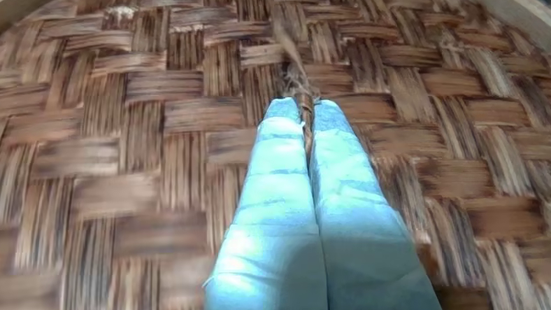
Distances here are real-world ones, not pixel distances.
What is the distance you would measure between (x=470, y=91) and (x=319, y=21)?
0.060 m

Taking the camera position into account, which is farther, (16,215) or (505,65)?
(505,65)

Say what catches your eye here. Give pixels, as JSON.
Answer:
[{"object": "lid", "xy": [96, 116]}]

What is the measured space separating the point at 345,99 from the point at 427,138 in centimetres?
3.0

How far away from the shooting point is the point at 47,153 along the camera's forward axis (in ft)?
0.441

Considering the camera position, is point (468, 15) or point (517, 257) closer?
point (517, 257)

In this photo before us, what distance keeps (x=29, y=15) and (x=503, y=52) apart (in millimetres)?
176

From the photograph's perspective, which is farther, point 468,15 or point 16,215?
point 468,15

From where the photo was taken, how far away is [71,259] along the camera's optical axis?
121mm

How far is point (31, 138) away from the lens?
0.446 ft

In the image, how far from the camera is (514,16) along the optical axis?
0.574 ft

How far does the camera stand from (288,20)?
0.550 ft

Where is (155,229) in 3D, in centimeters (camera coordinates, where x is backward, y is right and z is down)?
(-12.7, -3.3, 2.1)

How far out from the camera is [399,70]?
0.530 feet

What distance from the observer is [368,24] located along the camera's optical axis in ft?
0.561

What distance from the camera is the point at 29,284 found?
0.387ft

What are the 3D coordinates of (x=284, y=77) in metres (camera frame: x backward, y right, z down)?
(-0.155, 0.003, -0.027)

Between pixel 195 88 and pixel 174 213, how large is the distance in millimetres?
44
